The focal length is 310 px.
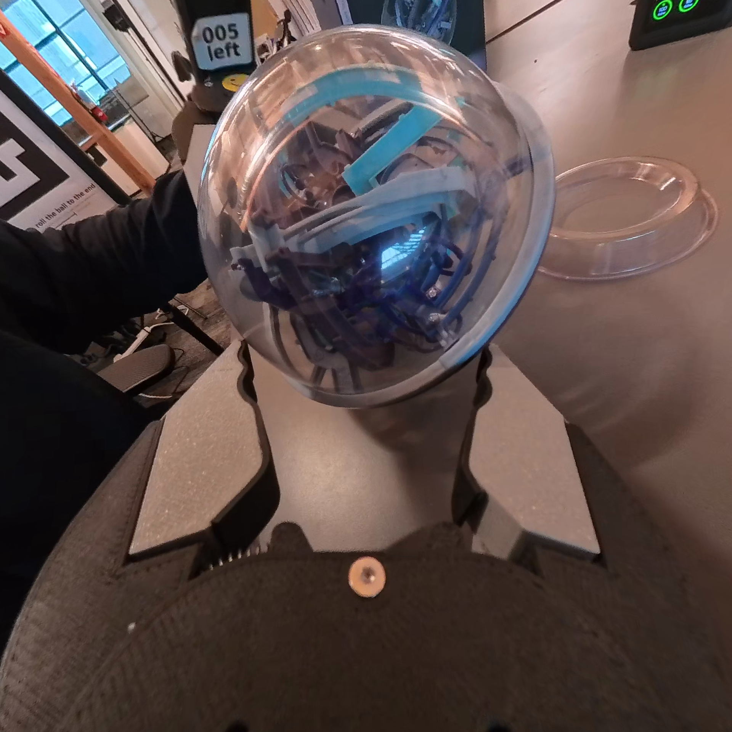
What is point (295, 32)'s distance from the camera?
3.750ft

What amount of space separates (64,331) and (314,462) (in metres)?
0.348

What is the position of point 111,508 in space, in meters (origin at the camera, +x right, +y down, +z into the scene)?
(-0.052, 0.029, 0.063)

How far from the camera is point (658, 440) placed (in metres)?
0.136

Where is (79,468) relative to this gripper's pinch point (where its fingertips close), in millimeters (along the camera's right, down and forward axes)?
(-234, 98, 99)

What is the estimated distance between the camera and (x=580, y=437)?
0.082 metres

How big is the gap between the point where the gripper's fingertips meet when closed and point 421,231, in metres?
0.066

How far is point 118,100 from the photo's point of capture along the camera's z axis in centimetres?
468.0

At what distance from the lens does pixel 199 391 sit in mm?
96

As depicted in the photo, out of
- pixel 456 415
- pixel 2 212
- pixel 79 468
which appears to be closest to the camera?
pixel 456 415

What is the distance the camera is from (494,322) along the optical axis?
0.326ft

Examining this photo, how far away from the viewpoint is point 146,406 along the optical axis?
1.489 metres

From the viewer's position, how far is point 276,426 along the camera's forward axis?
225 mm

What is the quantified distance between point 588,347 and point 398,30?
0.168 meters

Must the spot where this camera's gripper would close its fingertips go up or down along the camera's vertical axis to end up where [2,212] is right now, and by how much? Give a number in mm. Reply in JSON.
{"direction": "up", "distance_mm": 244}

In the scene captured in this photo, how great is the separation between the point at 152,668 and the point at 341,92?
144 millimetres

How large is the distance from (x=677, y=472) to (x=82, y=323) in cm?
51.0

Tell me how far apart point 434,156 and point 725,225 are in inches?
8.09

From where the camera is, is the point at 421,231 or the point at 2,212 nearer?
the point at 421,231

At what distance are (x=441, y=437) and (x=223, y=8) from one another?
11.74 inches

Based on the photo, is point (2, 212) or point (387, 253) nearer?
point (387, 253)

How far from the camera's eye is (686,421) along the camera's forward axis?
136 mm

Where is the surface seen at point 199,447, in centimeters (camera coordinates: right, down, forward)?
(-4.2, 2.0, 7.8)

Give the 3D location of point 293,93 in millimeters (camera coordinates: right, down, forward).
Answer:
(-25, -92, 104)

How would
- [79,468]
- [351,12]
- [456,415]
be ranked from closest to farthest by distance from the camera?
[456,415] < [79,468] < [351,12]

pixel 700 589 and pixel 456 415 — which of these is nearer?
pixel 700 589

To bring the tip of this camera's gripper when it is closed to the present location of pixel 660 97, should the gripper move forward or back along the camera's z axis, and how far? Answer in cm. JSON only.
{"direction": "forward", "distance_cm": 10.9}
